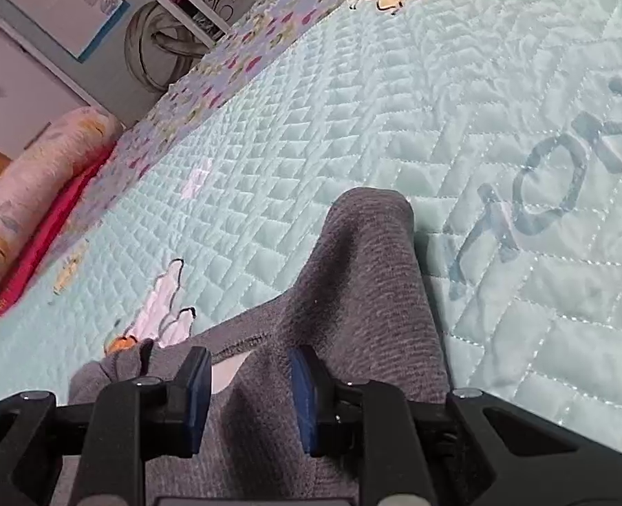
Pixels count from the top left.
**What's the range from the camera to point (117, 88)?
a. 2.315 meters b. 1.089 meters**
a.

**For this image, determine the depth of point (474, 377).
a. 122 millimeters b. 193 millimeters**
a.

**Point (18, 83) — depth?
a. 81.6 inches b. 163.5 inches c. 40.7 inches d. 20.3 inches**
a.

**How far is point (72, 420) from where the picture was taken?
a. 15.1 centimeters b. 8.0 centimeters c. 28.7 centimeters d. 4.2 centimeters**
b.

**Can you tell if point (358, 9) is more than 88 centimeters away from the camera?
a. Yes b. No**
b.

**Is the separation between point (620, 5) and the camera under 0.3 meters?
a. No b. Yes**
b.

